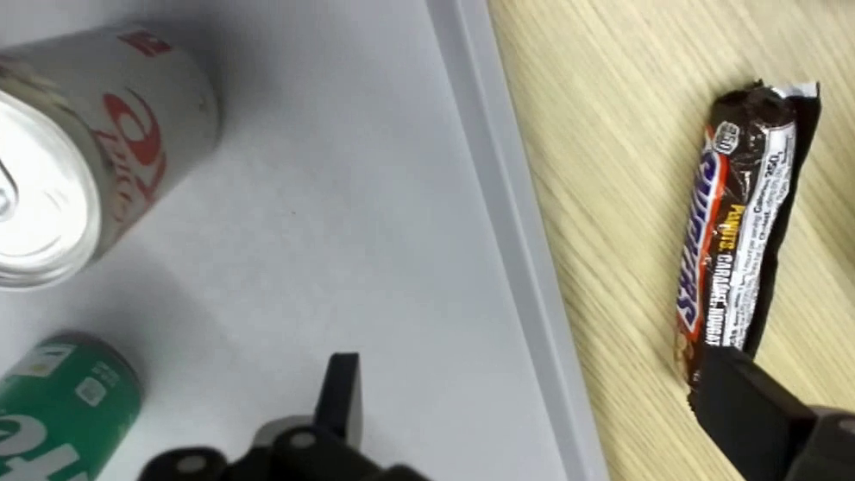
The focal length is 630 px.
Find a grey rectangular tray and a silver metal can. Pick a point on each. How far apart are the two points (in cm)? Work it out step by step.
Grey rectangular tray: at (372, 242), depth ≈ 26.9 cm
Silver metal can: at (71, 147), depth ≈ 14.6 cm
Gap across the image ≈ 6.3 cm
Depth gap = 26.9 − 14.6 = 12.3 cm
Total distance = √(gap across the image² + depth gap²) = √(6.3² + 12.3²) = 13.8 cm
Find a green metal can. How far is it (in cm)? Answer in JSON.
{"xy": [19, 467], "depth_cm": 22.1}
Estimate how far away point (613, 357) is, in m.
0.297
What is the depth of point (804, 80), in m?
0.239
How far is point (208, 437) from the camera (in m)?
0.319
